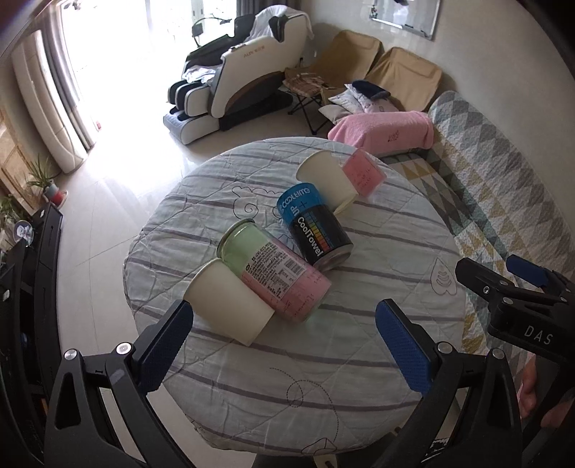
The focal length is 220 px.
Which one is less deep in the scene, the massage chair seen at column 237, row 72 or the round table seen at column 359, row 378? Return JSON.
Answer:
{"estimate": "round table"}
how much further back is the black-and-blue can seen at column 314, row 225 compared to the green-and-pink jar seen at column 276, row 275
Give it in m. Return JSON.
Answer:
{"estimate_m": 0.042}
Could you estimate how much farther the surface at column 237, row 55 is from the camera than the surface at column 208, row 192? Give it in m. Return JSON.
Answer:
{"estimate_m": 0.761}
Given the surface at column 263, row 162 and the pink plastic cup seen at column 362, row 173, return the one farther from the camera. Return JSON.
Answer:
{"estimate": "surface at column 263, row 162"}
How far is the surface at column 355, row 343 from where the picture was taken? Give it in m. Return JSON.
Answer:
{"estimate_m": 0.252}
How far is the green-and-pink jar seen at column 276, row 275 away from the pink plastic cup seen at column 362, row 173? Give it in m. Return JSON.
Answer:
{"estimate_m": 0.232}
